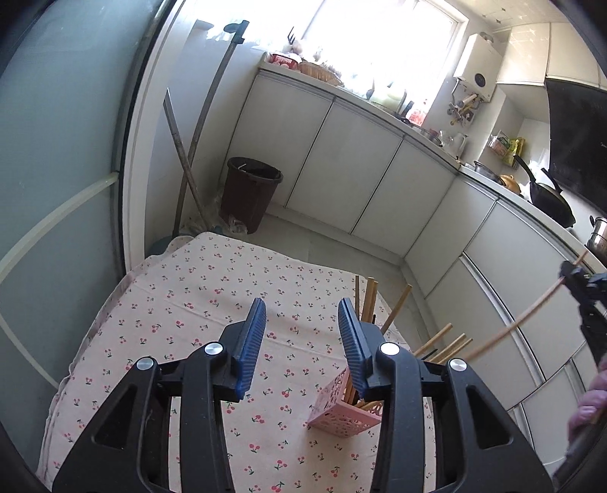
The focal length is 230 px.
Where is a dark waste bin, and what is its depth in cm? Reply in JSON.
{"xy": [250, 197], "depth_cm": 94.0}
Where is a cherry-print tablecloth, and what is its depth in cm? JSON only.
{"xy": [213, 303], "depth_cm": 38.4}
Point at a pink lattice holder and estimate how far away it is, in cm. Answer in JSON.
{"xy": [343, 415], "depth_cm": 23.6}
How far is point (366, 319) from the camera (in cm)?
26.1
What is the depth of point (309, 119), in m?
1.007
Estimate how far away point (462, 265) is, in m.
0.897
